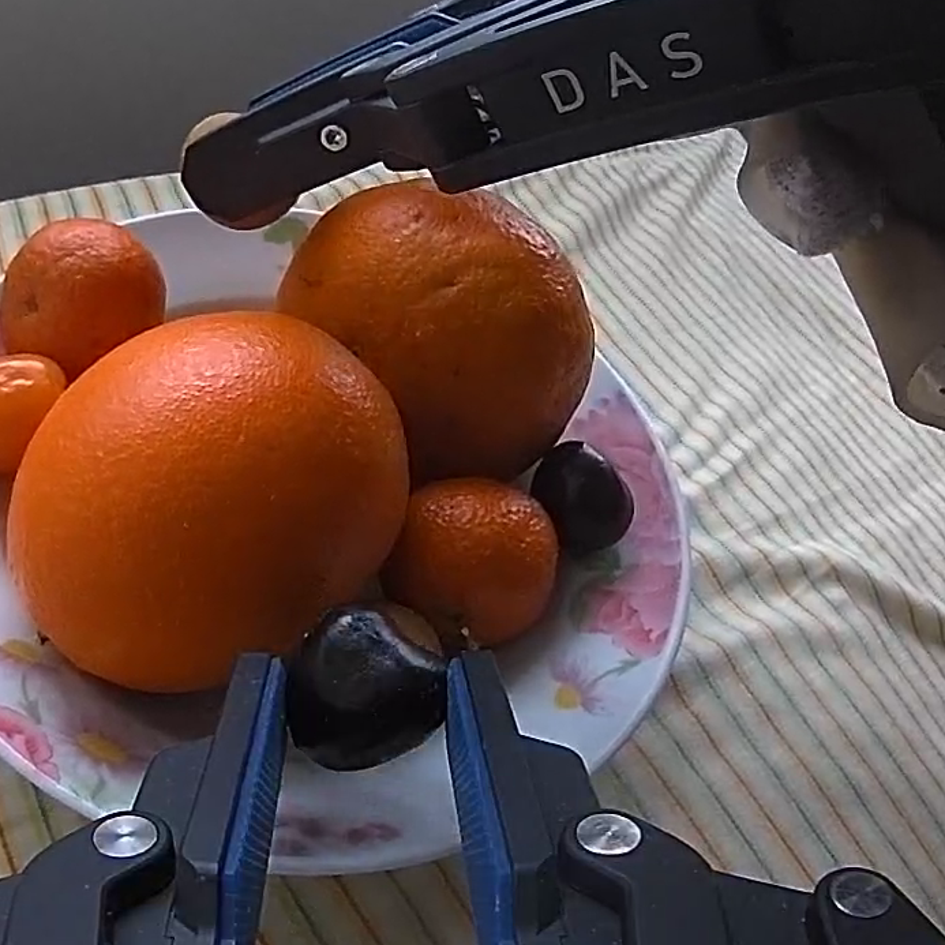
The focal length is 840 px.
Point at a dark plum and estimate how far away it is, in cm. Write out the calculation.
Location: (581, 497)
Opposite edges: (555, 446), (611, 547)
Apparent span = √((611 - 555)² + (547 - 446)²) = 115 px
Real span ≈ 2.6 cm
Depth = focal length · real span / apparent span = 840 · 2.6 / 115 = 19.0 cm
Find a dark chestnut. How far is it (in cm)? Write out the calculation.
Location: (370, 681)
Opposite edges: (364, 605), (371, 767)
Apparent span = √((371 - 364)² + (767 - 605)²) = 162 px
Real span ≈ 2.5 cm
Depth = focal length · real span / apparent span = 840 · 2.5 / 162 = 13.0 cm
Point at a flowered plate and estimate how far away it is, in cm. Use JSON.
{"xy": [622, 660], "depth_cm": 16.4}
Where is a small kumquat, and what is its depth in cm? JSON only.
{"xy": [2, 408], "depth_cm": 16.0}
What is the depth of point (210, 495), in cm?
13.0
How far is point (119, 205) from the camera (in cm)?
27.9
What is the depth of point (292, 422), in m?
0.135
